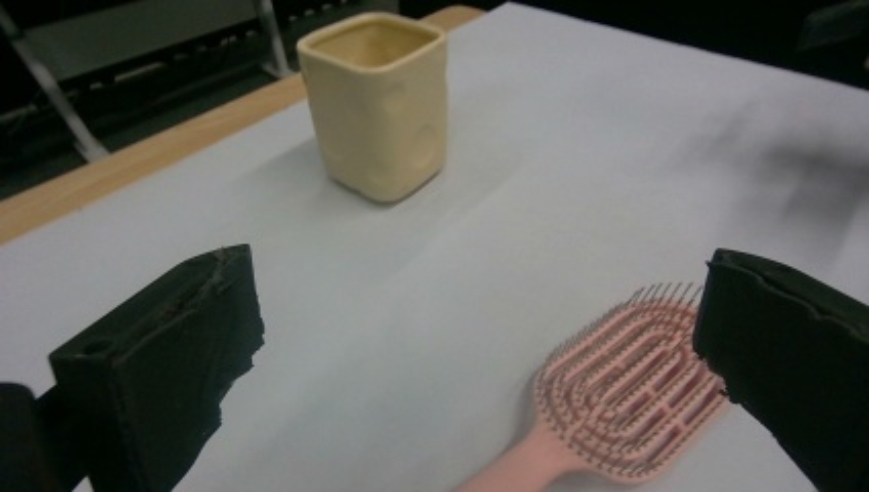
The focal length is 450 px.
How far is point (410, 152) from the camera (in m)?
0.321
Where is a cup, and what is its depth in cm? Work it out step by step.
Position in the image: (382, 140)
Edge pixels: (310, 107), (445, 107)
Size in the image = 445 − 310 = 135 px
Real size ≈ 9.7 cm
Depth = focal length × real size ÷ size in the image = 450 × 9.7 ÷ 135 = 32.3 cm
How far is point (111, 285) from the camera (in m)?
0.296
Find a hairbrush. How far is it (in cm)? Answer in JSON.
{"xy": [628, 394], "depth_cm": 22.2}
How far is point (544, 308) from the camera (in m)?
0.279
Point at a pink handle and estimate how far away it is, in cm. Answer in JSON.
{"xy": [538, 460], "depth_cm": 19.4}
